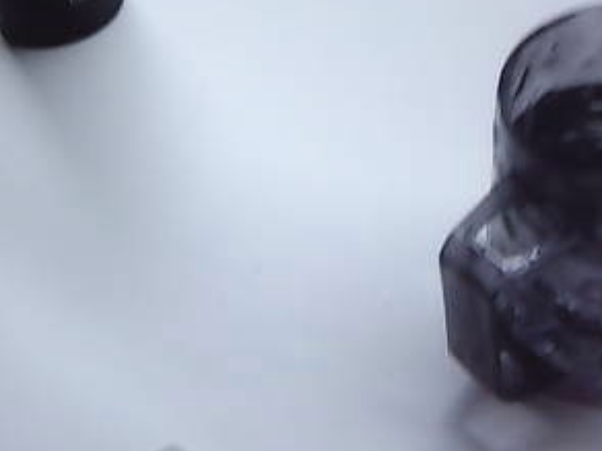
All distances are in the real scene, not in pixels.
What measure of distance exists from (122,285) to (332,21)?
0.531 ft

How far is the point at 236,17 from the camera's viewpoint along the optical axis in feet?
1.411

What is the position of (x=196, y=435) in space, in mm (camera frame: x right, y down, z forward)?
(-33, 66, 303)

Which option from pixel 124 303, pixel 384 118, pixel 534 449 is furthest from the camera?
pixel 384 118

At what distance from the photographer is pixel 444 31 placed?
41.2 centimetres

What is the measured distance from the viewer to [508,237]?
244 millimetres

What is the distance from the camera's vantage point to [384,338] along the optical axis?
321 mm

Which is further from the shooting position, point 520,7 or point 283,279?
point 520,7

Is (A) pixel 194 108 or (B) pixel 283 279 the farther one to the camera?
(A) pixel 194 108

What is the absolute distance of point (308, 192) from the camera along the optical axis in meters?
0.361

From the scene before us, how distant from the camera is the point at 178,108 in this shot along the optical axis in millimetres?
395

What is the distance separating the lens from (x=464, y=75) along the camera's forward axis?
39.4 centimetres

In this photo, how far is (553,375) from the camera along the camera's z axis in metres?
0.297

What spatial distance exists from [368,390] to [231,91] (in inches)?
5.90

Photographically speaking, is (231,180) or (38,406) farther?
(231,180)

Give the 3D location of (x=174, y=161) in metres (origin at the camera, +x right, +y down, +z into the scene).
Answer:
(-0.051, -0.026, 0.376)

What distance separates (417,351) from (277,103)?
12.7cm

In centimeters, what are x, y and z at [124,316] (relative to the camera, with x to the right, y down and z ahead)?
(-6.2, 3.2, 33.2)

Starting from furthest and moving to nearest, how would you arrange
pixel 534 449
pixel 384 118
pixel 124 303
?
pixel 384 118
pixel 124 303
pixel 534 449

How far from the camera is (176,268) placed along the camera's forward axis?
0.343m

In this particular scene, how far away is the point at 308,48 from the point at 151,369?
0.547 feet

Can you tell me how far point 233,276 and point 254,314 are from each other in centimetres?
1.8

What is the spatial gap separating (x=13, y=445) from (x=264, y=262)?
0.105m
